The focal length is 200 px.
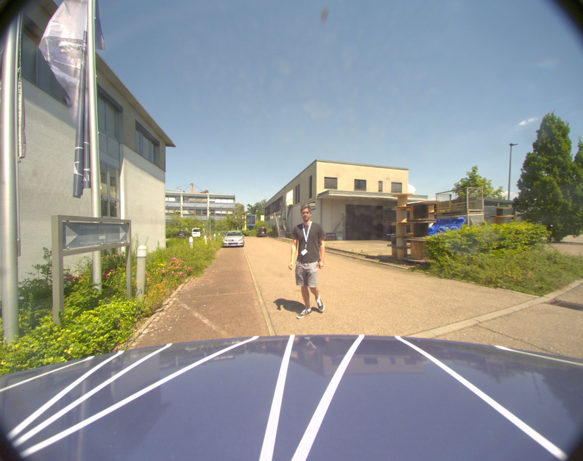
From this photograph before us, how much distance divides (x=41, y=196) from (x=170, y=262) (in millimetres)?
5073

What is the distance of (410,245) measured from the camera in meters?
7.60

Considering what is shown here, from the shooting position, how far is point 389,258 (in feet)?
33.8

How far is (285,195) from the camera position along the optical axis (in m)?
38.0

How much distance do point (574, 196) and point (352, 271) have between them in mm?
17720

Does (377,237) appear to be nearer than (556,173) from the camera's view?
No

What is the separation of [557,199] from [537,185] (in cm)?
140

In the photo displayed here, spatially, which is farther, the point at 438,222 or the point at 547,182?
the point at 547,182

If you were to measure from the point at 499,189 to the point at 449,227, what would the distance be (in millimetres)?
19807

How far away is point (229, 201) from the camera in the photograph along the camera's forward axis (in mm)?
52057

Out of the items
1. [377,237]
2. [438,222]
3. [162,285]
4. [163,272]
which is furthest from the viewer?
[377,237]

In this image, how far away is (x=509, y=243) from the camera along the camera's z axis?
6.99 metres

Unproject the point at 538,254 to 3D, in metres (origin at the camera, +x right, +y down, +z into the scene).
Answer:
(8.51, 0.77, 7.09)

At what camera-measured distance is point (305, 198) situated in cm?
2689

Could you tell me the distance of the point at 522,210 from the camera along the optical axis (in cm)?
1567

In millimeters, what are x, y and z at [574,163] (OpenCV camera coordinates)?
(18997, -4689, 13804)

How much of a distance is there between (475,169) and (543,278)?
23.5m

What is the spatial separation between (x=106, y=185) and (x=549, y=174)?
92.7ft

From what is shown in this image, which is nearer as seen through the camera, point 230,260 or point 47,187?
point 47,187

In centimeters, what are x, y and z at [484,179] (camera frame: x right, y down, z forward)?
(2102, -586, 2248)

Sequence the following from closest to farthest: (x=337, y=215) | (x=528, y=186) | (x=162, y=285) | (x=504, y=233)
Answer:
(x=162, y=285) → (x=504, y=233) → (x=528, y=186) → (x=337, y=215)

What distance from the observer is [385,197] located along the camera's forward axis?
21.8 meters

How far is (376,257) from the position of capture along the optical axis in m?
10.8
